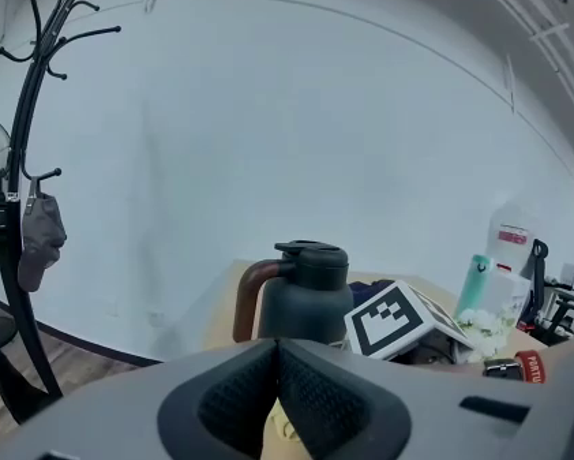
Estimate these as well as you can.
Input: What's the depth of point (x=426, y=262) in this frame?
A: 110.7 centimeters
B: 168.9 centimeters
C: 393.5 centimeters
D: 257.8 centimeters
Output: A
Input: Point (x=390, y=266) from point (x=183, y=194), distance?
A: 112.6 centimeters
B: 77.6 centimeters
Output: A
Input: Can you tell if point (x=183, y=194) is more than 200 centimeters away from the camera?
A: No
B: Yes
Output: A
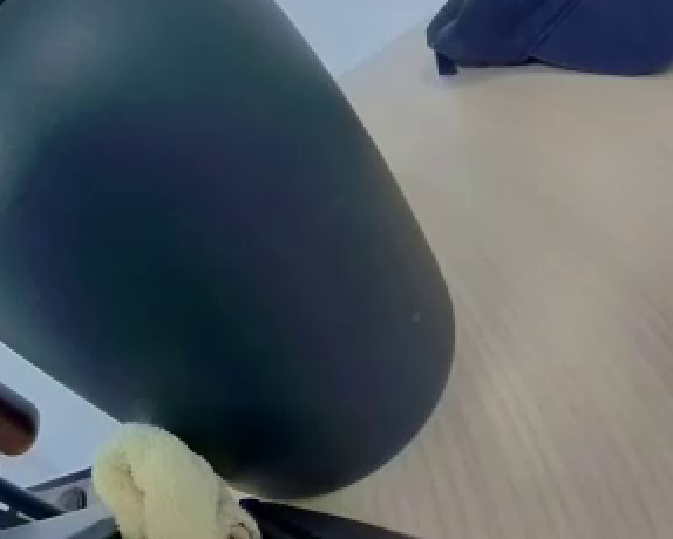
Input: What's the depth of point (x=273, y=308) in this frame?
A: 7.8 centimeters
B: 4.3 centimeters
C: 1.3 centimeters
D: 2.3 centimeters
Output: A
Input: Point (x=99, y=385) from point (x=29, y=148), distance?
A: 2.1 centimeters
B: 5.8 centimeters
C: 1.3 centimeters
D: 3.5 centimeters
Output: B
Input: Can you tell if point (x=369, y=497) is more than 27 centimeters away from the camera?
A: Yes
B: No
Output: B
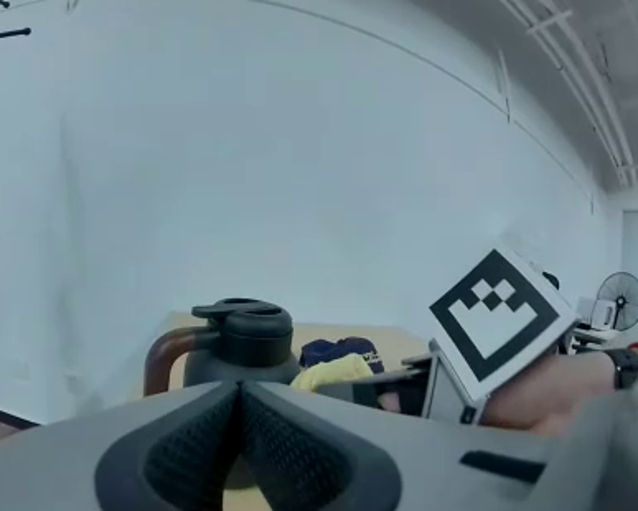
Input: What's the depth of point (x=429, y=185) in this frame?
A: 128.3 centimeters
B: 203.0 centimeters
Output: A
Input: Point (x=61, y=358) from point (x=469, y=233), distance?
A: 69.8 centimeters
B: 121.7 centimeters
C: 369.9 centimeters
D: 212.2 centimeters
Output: D
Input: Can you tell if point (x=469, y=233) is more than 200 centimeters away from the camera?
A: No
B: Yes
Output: A
